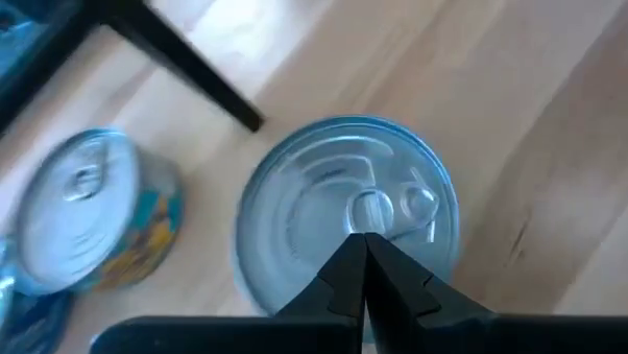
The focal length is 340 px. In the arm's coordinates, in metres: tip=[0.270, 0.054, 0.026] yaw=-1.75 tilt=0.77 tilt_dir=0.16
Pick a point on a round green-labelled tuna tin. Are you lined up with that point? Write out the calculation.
Round green-labelled tuna tin: pixel (100, 207)
Where the gripper would land if lowered straight down: (389, 268)
Error right in the image ≈ -0.136 m
Error up in the image ≈ 0.031 m
Image right, in the arm's axes = (cos(yaw), sin(yaw)) = (cos(-1.75), sin(-1.75)) = (-0.178, -0.984)
Image up, in the arm's axes = (-sin(yaw), cos(yaw)) = (0.984, -0.178)
Move = error right · image right + error up · image up = -0.136 · (-0.178, -0.984) + 0.031 · (0.984, -0.178) = (0.055, 0.128) m
Target = tip + move = (0.270, 0.054) + (0.055, 0.128) = (0.325, 0.182) m
Length of the move = √(0.055² + 0.128²) = 0.139 m
Lined up (within 0.02 m)? 0.139 ≥ 0.02, so no
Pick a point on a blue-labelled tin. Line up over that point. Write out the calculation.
Blue-labelled tin: pixel (351, 178)
Where the gripper would land if lowered straight down: (389, 268)
Error right in the image ≈ -0.010 m
Error up in the image ≈ 0.035 m
Image right, in the arm's axes = (cos(yaw), sin(yaw)) = (cos(-1.75), sin(-1.75)) = (-0.178, -0.984)
Image up, in the arm's axes = (-sin(yaw), cos(yaw)) = (0.984, -0.178)
Move = error right · image right + error up · image up = -0.010 · (-0.178, -0.984) + 0.035 · (0.984, -0.178) = (0.036, 0.004) m
Target = tip + move = (0.270, 0.054) + (0.036, 0.004) = (0.306, 0.058) m
Length of the move = √(0.036² + 0.004²) = 0.036 m
Lined up to begin with (within 0.02 m)? 0.036 ≥ 0.02, so no
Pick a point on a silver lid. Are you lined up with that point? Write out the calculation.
Silver lid: pixel (79, 197)
Where the gripper would land if lowered straight down: (389, 268)
Error right in the image ≈ -0.152 m
Error up in the image ≈ 0.037 m
Image right, in the arm's axes = (cos(yaw), sin(yaw)) = (cos(-1.75), sin(-1.75)) = (-0.178, -0.984)
Image up, in the arm's axes = (-sin(yaw), cos(yaw)) = (0.984, -0.178)
Move = error right · image right + error up · image up = -0.152 · (-0.178, -0.984) + 0.037 · (0.984, -0.178) = (0.063, 0.143) m
Target = tip + move = (0.270, 0.054) + (0.063, 0.143) = (0.333, 0.197) m
Length of the move = √(0.063² + 0.143²) = 0.156 m
Lined up (within 0.02 m)? 0.156 ≥ 0.02, so no
